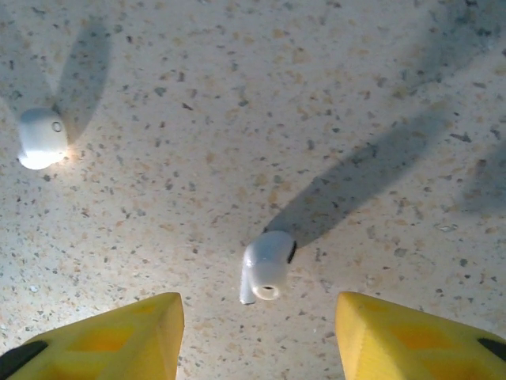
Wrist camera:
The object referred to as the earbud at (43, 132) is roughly 2.4 cm long.
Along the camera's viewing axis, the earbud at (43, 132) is 11.7 cm out.
